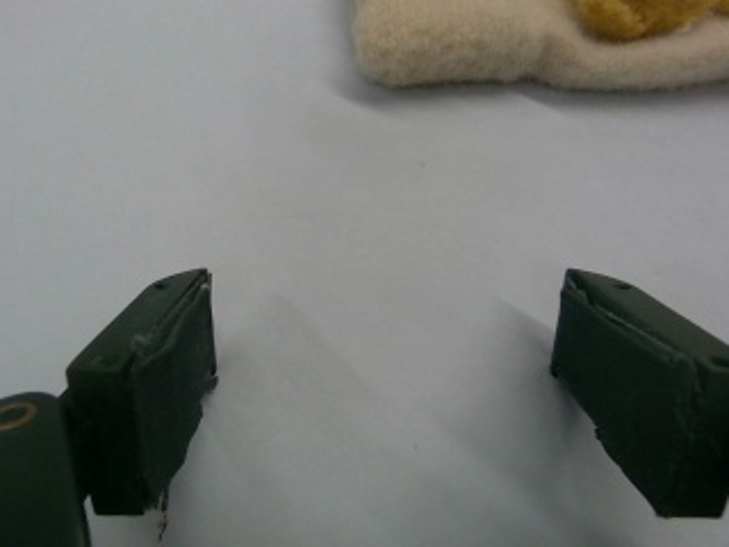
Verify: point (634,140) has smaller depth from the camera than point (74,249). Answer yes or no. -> no
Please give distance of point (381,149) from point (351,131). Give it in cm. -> about 1.0 cm
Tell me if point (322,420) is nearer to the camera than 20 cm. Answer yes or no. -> yes
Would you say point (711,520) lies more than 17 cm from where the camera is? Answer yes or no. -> no
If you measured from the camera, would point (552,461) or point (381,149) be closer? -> point (552,461)
